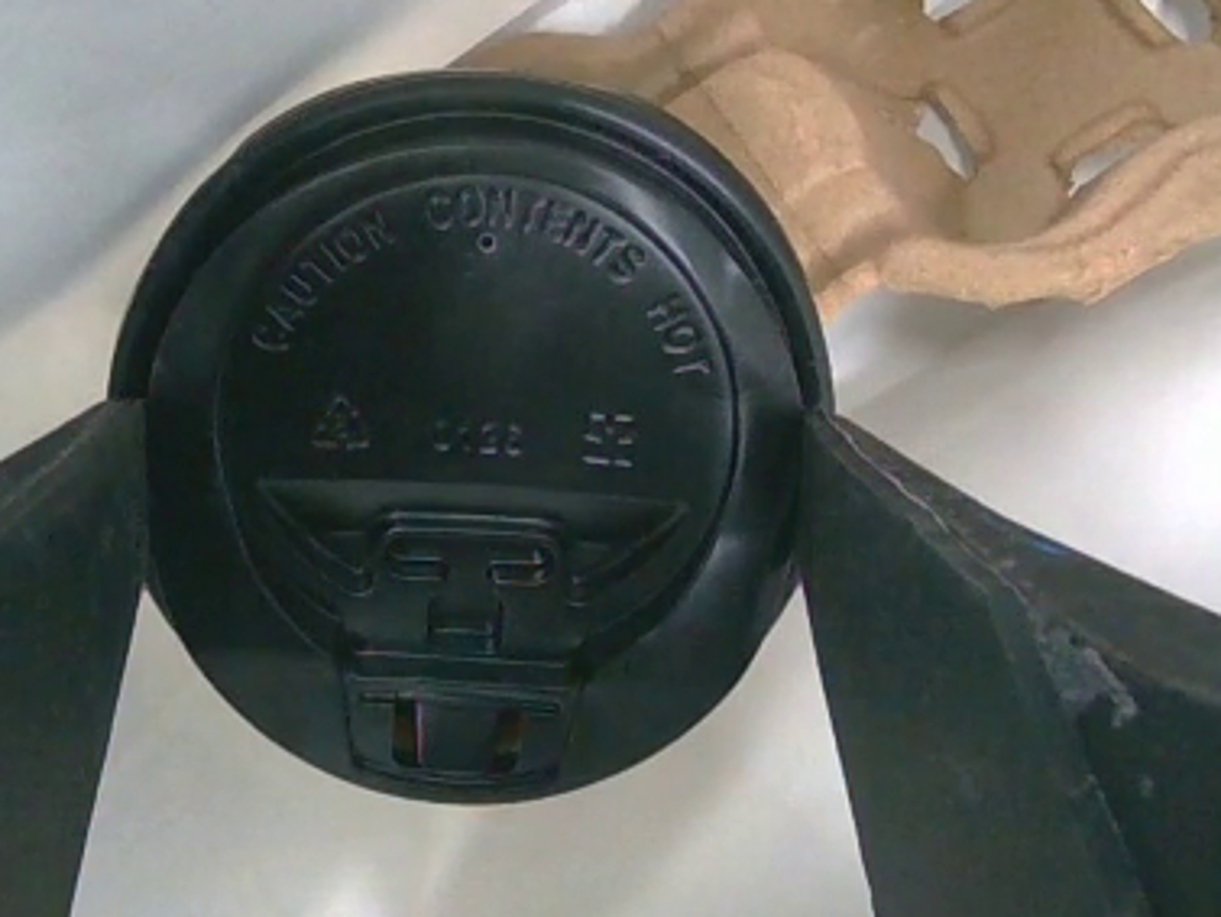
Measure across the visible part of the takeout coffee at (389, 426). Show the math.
Actual span ≈ 7.8 cm
Endpoints: (117, 382), (795, 492)
Span in the image = sqrt((795 - 117)^2 + (492 - 382)^2) = 687 px
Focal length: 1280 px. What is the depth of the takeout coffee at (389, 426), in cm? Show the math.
Distance = focal length * actual span / span in the image = 1280 * 7.8 / 687 = 14.5 cm
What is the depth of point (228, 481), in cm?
14.6
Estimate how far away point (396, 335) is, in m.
0.143
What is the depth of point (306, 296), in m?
0.142
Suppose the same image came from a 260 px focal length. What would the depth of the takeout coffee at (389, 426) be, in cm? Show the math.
Distance = focal length * actual span / span in the image = 260 * 7.8 / 687 = 3.0 cm
